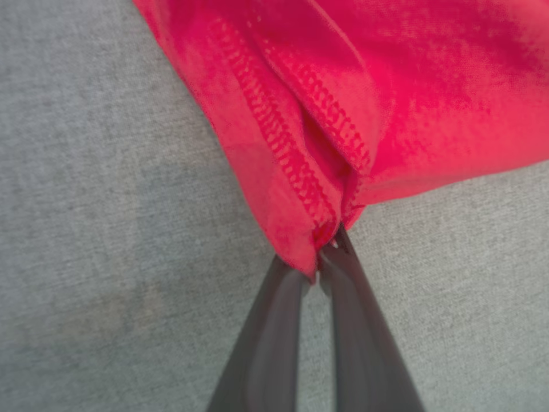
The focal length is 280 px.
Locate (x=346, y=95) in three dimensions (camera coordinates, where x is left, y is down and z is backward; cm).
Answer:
(-2.5, -3.8, -9.2)

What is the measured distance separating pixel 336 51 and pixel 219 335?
4.21 inches

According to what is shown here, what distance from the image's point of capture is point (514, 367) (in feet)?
0.409

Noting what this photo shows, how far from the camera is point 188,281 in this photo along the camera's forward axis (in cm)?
9.9

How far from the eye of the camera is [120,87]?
0.091 meters

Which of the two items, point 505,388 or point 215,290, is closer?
point 215,290

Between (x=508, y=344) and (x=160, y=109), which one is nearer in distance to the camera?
(x=160, y=109)

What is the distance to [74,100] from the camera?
90 mm

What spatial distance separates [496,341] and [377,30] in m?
0.147

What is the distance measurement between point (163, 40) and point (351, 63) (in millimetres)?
61

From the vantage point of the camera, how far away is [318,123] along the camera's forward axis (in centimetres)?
9.2

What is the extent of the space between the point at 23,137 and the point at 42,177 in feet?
0.044

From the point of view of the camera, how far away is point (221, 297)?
0.101m

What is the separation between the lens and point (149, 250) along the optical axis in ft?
0.316

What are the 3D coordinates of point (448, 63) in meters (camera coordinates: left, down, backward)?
(-0.068, -0.056, -0.100)

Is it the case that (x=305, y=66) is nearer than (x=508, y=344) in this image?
Yes

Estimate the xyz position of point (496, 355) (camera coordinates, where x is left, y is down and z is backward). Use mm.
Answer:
(-106, 72, -121)

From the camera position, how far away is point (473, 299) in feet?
0.373

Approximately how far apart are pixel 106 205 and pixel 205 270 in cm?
3.7

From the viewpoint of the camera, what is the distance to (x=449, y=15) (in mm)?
93
